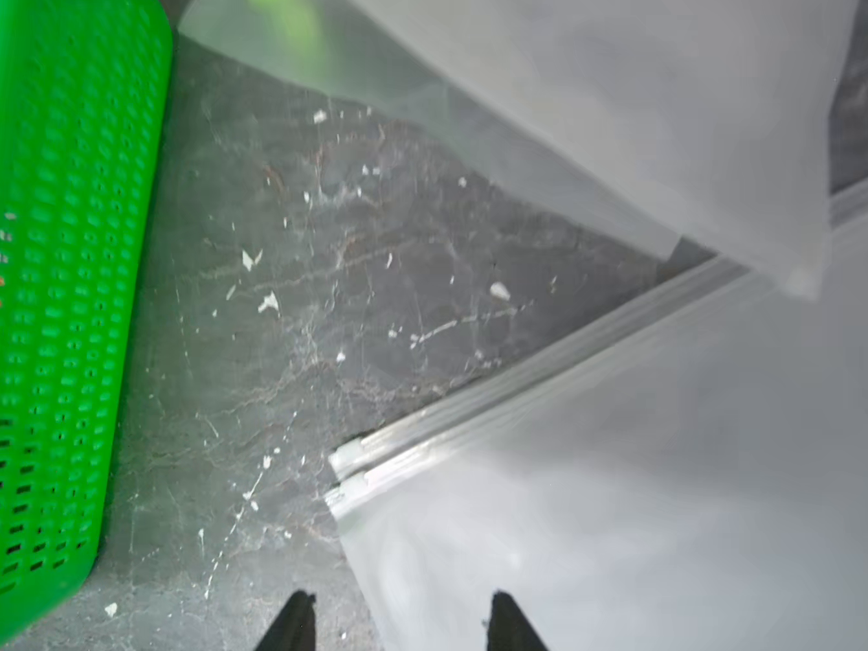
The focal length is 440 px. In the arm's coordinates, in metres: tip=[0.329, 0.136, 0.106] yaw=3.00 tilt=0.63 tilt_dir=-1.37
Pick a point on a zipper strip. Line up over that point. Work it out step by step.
Zipper strip: pixel (547, 370)
Going straight down, the gripper lands at: (458, 521)
Gap right in the image ~ 0.037 m
Gap up in the image ~ 0.059 m
Image right, in the arm's axes = (cos(yaw), sin(yaw)) = (cos(3.00), sin(3.00)) = (-0.990, 0.141)
Image up, in the arm's axes = (-sin(yaw), cos(yaw)) = (-0.141, -0.990)
Move = gap right * image right + gap up * image up = 0.037 * (-0.990, 0.141) + 0.059 * (-0.141, -0.990) = (-0.045, -0.053) m
Goal = tip + move = (0.329, 0.136) + (-0.045, -0.053) = (0.284, 0.083) m
Length of the move = sqrt((-0.045)**2 + (-0.053)**2) = 0.070 m
Lined up to begin with (within 0.02 m)? 0.070 >= 0.02, so no
